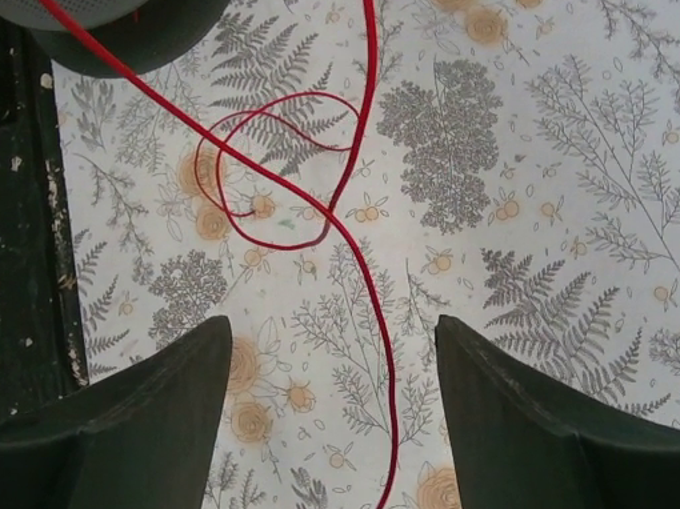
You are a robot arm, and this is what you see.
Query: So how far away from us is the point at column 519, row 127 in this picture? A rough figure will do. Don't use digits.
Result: fifteen inches
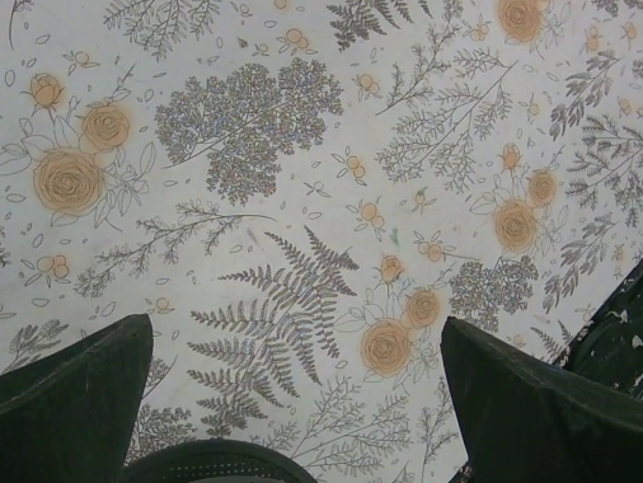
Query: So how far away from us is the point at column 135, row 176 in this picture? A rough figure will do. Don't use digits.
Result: twelve inches
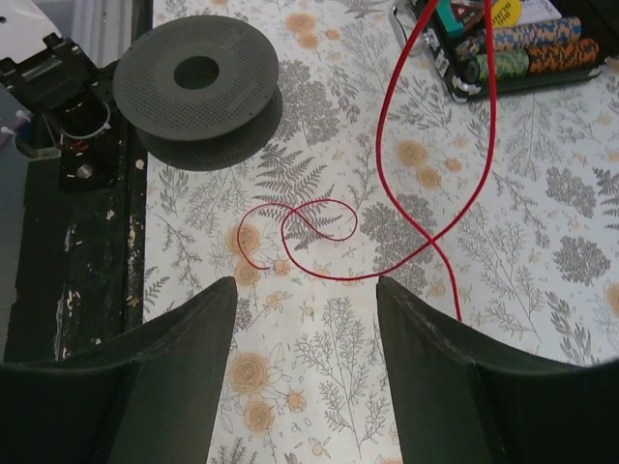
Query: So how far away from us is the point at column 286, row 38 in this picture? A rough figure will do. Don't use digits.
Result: twenty-two inches
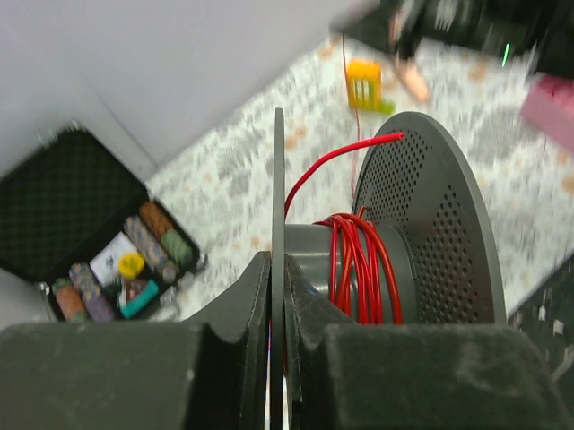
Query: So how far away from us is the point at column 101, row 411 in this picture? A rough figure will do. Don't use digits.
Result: one inch
